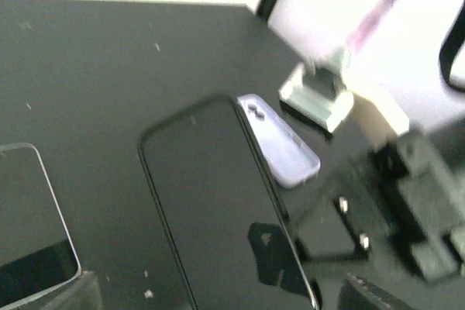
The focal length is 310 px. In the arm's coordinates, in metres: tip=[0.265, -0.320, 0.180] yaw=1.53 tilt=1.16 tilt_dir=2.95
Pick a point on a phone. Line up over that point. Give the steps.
Phone: at (23, 256)
Going straight down, the gripper lands: below the picture
Error right in the picture ≈ -0.107 m
Error up in the picture ≈ 0.072 m
Picture right, in the arm's axes = (cos(yaw), sin(yaw)) = (cos(1.53), sin(1.53)) = (0.041, 0.999)
Picture up, in the arm's axes = (-sin(yaw), cos(yaw)) = (-0.999, 0.041)
Move = error right × picture right + error up × picture up = -0.107 × (0.041, 0.999) + 0.072 × (-0.999, 0.041) = (-0.076, -0.104) m
Target = tip + move = (0.265, -0.320) + (-0.076, -0.104) = (0.189, -0.424) m
Distance to move = √((-0.076)² + (-0.104)²) = 0.129 m
Lined up before the move (within 0.02 m)? 0.129 ≥ 0.02, so no
